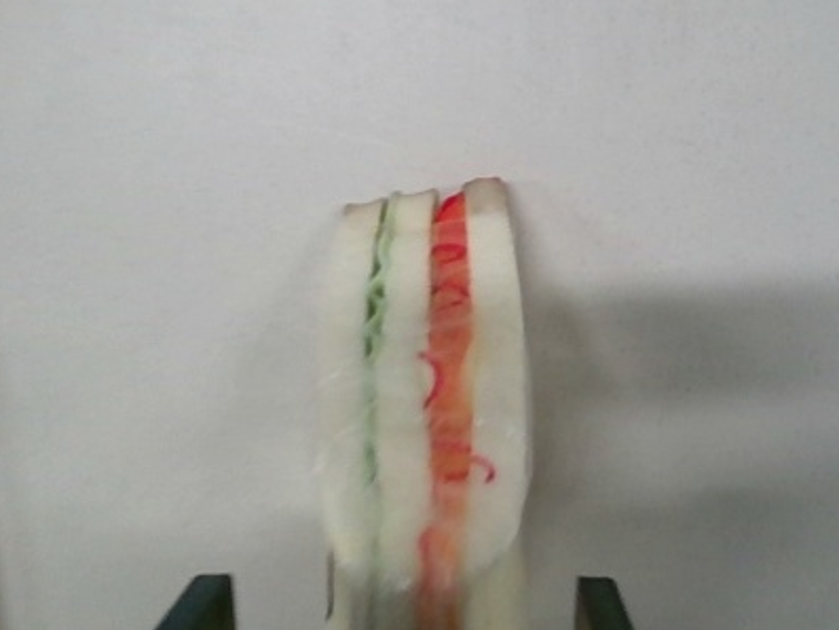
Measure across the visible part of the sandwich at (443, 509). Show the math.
Real size: about 4.3 cm
Endpoints: (322, 508), (523, 511)
Apparent size = sqrt((523 - 322)^2 + (511 - 508)^2) = 201 px
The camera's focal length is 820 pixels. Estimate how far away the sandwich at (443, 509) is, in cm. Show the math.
Depth = focal length * real size / apparent size = 820 * 4.3 / 201 = 17.5 cm
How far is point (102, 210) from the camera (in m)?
0.24
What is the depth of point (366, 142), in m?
0.23
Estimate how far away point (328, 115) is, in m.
0.23
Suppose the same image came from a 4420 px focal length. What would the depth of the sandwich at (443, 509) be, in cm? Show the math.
Depth = focal length * real size / apparent size = 4420 * 4.3 / 201 = 94.6 cm
